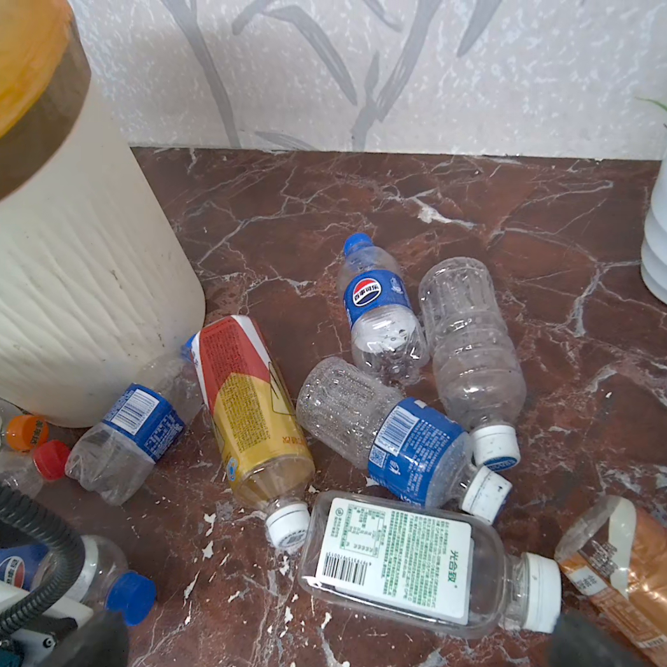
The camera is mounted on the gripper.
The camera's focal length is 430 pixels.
- How long is the green-and-white label from one end to the other? In centimetres, please. A rough figure will do. Format: JSON
- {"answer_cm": 9}
